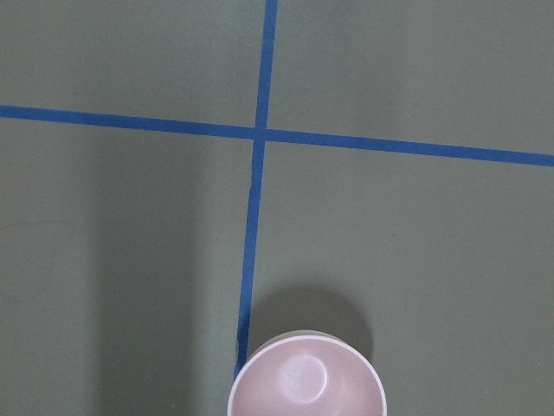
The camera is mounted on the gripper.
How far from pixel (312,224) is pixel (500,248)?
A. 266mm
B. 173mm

B

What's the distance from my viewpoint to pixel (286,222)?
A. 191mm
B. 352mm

B

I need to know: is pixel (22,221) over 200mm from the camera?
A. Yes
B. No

A

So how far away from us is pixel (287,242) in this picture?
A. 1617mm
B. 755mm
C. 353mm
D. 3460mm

C

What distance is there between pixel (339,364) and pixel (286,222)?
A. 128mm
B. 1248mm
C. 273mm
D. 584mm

A

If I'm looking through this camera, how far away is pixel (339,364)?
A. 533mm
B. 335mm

B

